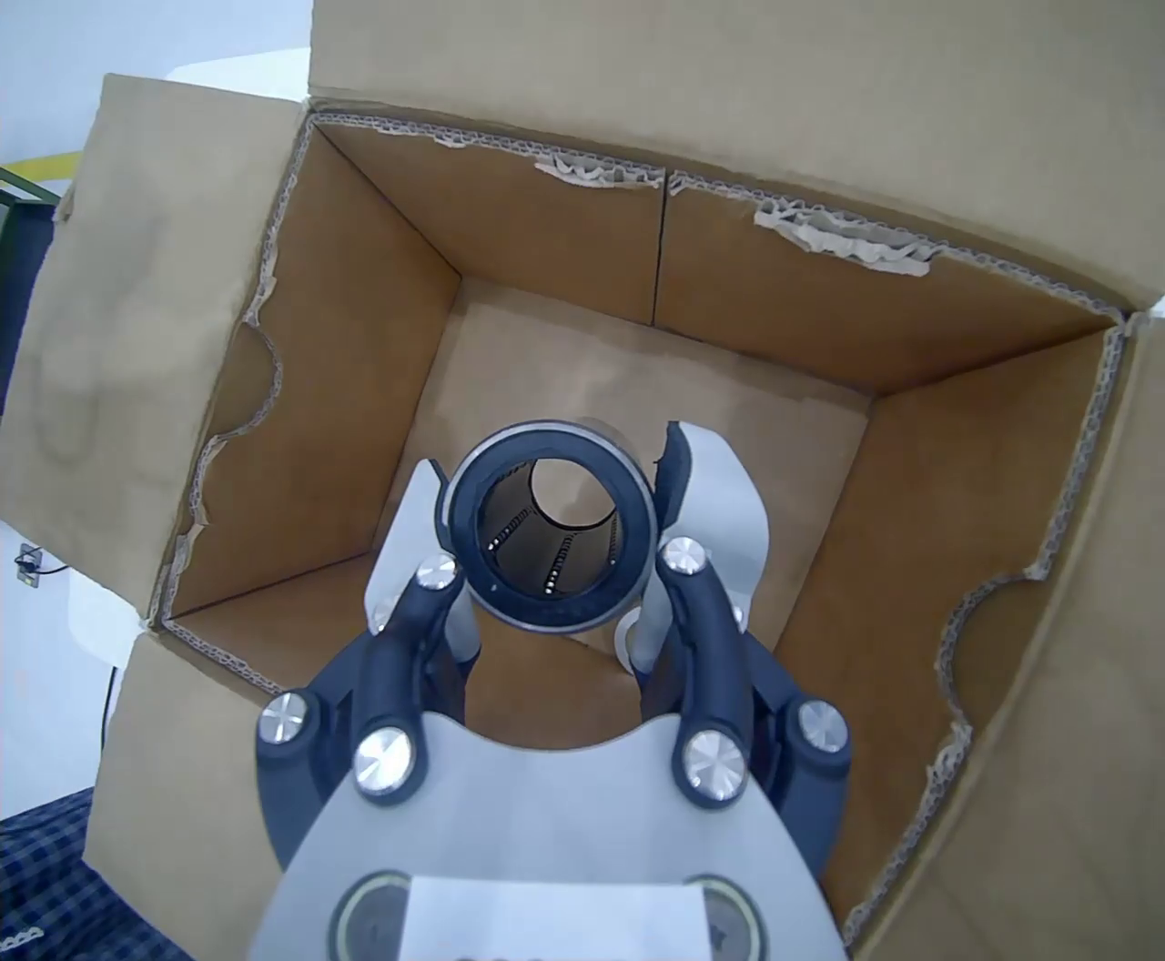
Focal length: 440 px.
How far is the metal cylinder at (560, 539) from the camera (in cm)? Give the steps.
True size ≈ 4.9 cm
Edge pixels: (495, 433), (610, 620)
Apparent size = √((610 - 495)² + (620 - 433)²) = 220 px
Depth = focal length · true size / apparent size = 440 · 4.9 / 220 = 9.8 cm
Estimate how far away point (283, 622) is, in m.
0.206
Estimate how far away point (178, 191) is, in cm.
16.5
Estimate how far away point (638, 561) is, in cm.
9.4
